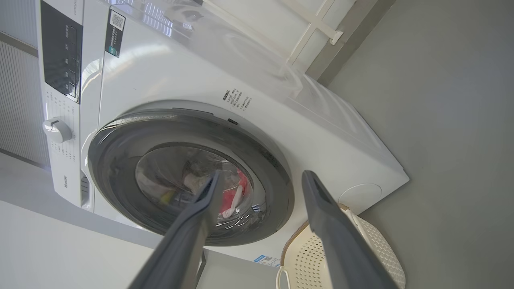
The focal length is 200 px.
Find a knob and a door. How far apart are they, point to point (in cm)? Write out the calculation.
Knob: pixel (57, 130), depth ≈ 38.0 cm
Door: pixel (116, 160), depth ≈ 38.9 cm
Offset in the image plane ≈ 13.7 cm
Depth offset = 38.9 - 38.0 = 0.9 cm
Straight-line distance = √(offset in the image plane² + depth offset²) = √(13.7² + 0.9²) = 13.7 cm
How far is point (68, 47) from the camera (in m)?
0.303
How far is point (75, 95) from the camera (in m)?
0.351
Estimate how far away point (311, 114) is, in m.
0.382
